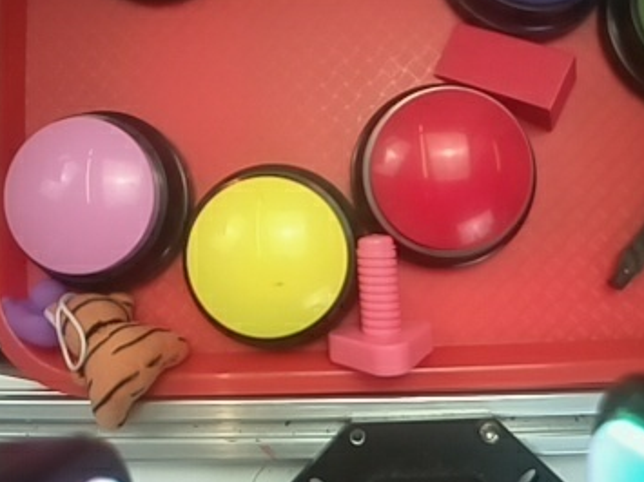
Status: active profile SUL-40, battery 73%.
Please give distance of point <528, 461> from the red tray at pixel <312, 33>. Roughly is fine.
approximately 230 mm
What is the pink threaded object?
a toy bolt
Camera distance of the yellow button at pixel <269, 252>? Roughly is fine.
approximately 264 mm
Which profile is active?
The active profile is SUL-40.
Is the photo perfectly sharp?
No, it looks slightly soft, with blurry areas near the bottom edge.
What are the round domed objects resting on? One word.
Tray
